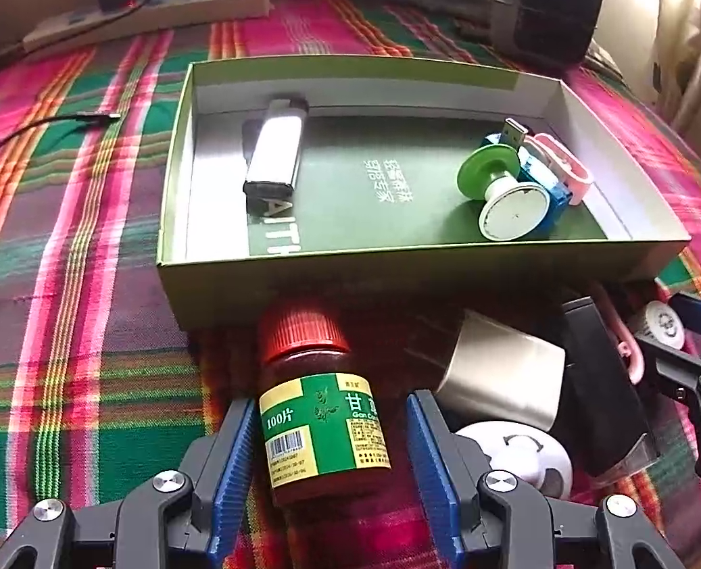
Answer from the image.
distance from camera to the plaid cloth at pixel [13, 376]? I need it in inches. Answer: about 4.5 inches
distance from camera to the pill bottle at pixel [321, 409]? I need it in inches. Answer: about 3.9 inches
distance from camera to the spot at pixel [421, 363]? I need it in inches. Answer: about 5.6 inches
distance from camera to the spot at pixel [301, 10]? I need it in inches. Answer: about 14.4 inches
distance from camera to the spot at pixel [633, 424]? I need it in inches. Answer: about 4.3 inches
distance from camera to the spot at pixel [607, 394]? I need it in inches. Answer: about 4.6 inches
